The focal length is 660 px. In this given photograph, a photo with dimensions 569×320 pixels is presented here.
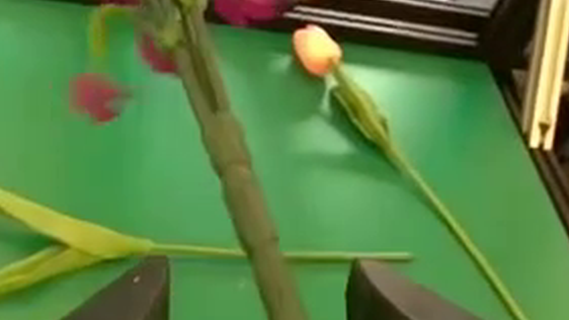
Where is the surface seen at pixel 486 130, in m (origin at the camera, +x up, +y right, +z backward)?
(0.024, 0.165, -0.576)

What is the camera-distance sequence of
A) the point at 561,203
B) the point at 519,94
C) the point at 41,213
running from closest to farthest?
the point at 41,213 → the point at 561,203 → the point at 519,94

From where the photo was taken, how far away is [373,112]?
517 mm

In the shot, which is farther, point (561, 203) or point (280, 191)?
point (561, 203)

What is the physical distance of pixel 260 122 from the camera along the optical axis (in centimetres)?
50.6

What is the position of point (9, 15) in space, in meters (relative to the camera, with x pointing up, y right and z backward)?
(0.119, -0.226, -0.513)

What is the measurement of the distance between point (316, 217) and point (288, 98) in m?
0.121

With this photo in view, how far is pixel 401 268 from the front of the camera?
445mm

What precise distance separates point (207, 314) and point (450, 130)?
28.1 centimetres

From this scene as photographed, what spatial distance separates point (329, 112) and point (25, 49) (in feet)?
0.803

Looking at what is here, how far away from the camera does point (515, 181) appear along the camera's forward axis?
53.9 centimetres

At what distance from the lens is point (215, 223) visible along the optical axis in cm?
42.5

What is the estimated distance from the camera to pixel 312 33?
554 mm

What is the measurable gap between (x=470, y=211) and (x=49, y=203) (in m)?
0.300

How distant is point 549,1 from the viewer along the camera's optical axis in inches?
22.90

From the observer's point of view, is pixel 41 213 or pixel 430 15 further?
pixel 430 15

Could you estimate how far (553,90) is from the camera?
0.582m

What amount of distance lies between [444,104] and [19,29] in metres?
0.361

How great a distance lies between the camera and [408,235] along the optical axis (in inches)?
18.38

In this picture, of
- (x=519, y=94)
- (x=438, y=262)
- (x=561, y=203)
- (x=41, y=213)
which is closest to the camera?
(x=41, y=213)

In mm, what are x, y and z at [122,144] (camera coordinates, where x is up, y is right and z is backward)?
(11, -114, -450)

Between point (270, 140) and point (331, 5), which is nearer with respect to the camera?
point (270, 140)

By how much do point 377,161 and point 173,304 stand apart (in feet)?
0.685
